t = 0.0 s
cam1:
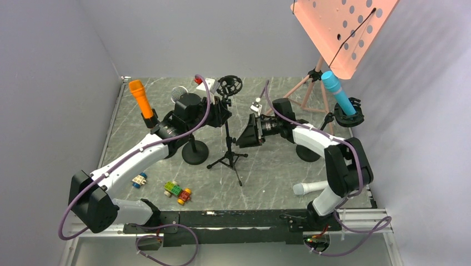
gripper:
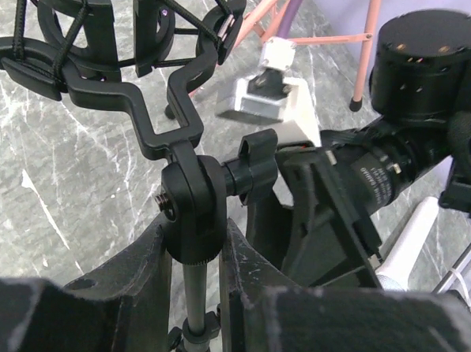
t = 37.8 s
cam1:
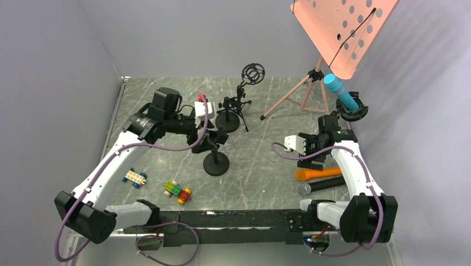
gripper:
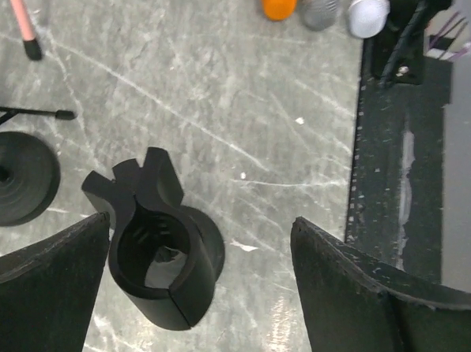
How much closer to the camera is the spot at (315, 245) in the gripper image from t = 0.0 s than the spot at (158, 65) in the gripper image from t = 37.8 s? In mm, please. 239
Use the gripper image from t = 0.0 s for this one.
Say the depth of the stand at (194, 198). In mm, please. 108
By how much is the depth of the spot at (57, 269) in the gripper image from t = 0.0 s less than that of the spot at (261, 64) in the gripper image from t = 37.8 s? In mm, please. 128
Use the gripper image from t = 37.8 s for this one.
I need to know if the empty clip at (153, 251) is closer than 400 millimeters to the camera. Yes.
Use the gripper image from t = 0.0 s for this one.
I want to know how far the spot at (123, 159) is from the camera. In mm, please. 410
